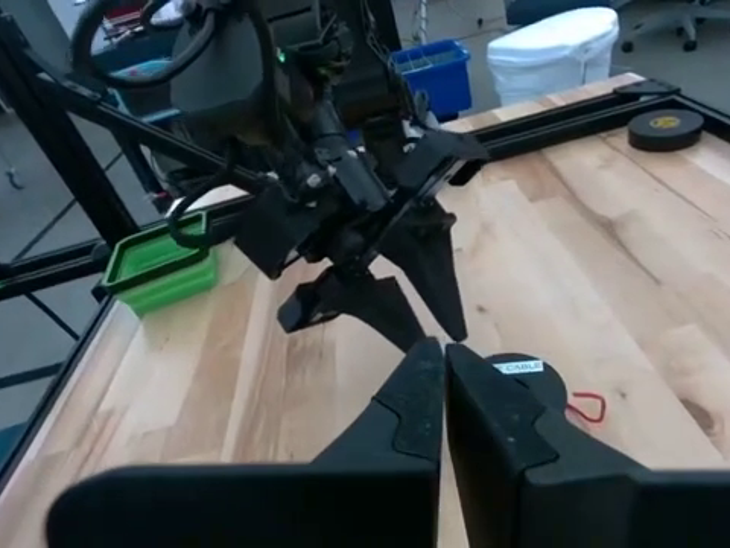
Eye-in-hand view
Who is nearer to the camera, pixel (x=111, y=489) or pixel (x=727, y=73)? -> pixel (x=111, y=489)
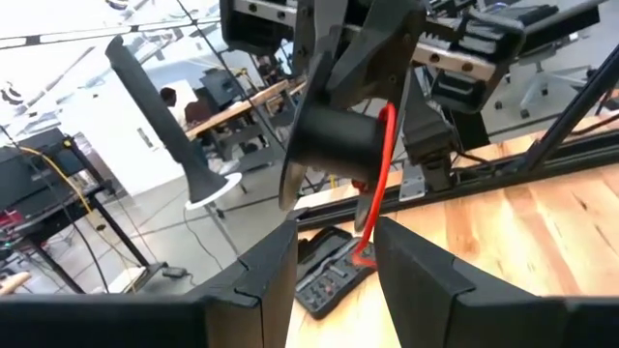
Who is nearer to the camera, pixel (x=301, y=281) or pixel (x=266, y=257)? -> pixel (x=266, y=257)
